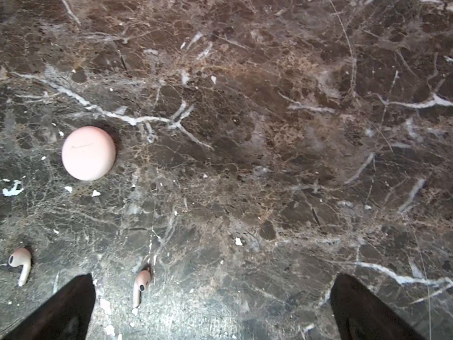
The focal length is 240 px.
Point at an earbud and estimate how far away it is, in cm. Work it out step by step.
Pixel: (19, 258)
Endpoints: (15, 250), (27, 277)
Apparent size = √((27 − 15)² + (277 − 250)²) = 30 px
Actual size ≈ 2.8 cm
Depth = focal length × actual size ÷ apparent size = 240 × 2.8 ÷ 30 = 22.4 cm
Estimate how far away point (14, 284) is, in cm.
23.2
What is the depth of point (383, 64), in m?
0.257
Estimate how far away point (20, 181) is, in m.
0.246
